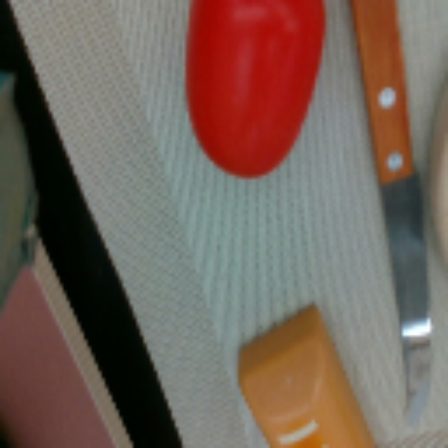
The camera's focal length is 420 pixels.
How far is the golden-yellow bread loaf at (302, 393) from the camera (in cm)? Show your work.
Real size: about 5.1 cm
Opposite edges: (252, 415), (345, 375)
Size in the image = sqrt((345 - 252)^2 + (415 - 375)^2) = 101 px
Depth = focal length * real size / size in the image = 420 * 5.1 / 101 = 21.2 cm
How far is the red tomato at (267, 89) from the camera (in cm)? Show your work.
Real size: about 4.8 cm
Opposite edges: (187, 89), (313, 89)
Size in the image = 313 - 187 = 126 px
Depth = focal length * real size / size in the image = 420 * 4.8 / 126 = 16.0 cm
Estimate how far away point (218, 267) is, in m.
0.214
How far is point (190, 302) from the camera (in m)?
0.219
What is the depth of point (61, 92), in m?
0.181
